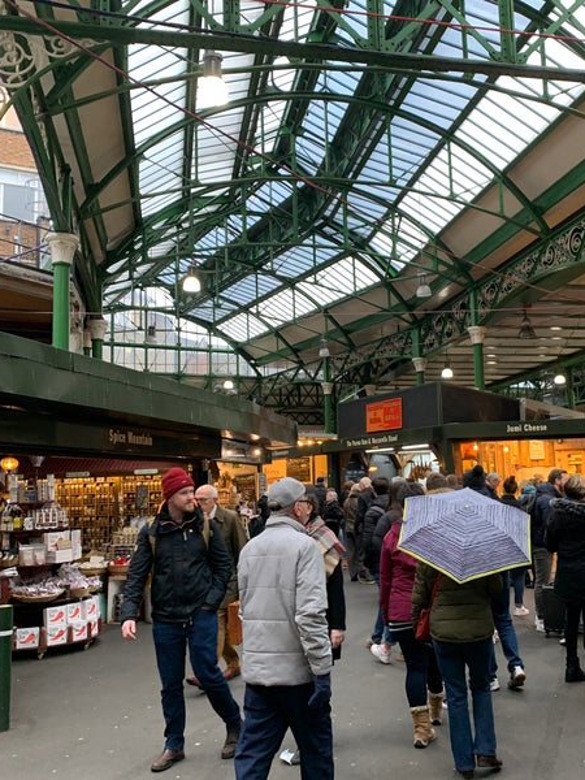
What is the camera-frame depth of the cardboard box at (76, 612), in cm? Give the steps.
Edge pixels: (73, 602), (73, 624)
Actual span across the view ≈ 22.7 cm
Span in the image = 624 - 602 = 22 px
Focal length ≈ 720 px
Depth = focal length × actual span / span in the image = 720 × 22.7 / 22 = 742.9 cm
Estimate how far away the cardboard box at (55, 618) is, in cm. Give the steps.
Edge pixels: (43, 616), (67, 616)
Actual span across the view ≈ 24.0 cm
Span in the image = 67 - 43 = 24 px
Depth = focal length × actual span / span in the image = 720 × 24.0 / 24 = 720.0 cm
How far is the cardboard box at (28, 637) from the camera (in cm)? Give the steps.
Edge pixels: (14, 638), (40, 638)
Actual span across the view ≈ 26.0 cm
Span in the image = 40 - 14 = 26 px
Depth = focal length × actual span / span in the image = 720 × 26.0 / 26 = 720.0 cm
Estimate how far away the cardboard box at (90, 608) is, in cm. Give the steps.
Edge pixels: (90, 597), (94, 620)
Actual span across the view ≈ 25.2 cm
Span in the image = √((94 - 90)² + (620 - 597)²) = 23 px
Depth = focal length × actual span / span in the image = 720 × 25.2 / 23 = 788.9 cm
